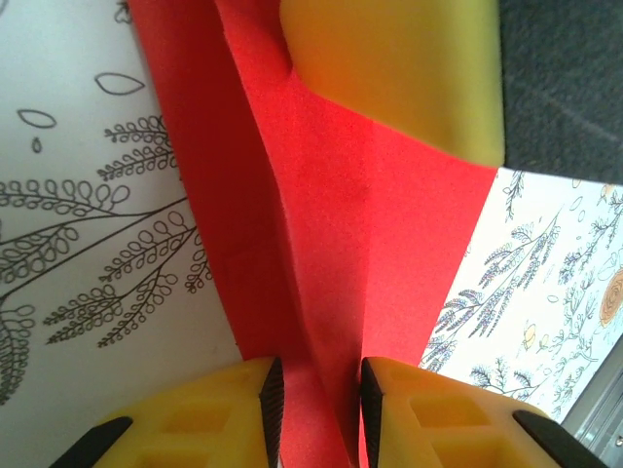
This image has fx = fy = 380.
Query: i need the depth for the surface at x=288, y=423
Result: 98 mm.
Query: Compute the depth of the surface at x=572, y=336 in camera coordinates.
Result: 214 mm.
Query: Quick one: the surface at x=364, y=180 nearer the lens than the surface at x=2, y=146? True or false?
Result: False.
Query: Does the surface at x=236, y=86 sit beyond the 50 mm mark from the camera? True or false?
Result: True.
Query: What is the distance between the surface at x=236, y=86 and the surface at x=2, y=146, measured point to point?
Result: 37 mm.
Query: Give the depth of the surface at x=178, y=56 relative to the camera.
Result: 64 mm.
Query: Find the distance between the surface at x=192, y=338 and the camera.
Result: 80 mm.
